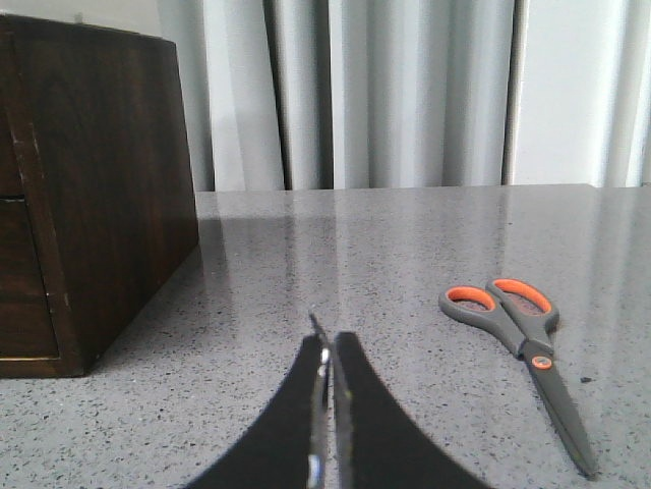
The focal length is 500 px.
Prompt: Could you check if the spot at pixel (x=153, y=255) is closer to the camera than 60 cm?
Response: Yep.

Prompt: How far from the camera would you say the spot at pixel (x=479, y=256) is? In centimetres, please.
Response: 48.2

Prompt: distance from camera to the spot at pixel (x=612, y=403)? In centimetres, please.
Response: 27.0

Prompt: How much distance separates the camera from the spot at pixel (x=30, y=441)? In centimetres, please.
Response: 25.8

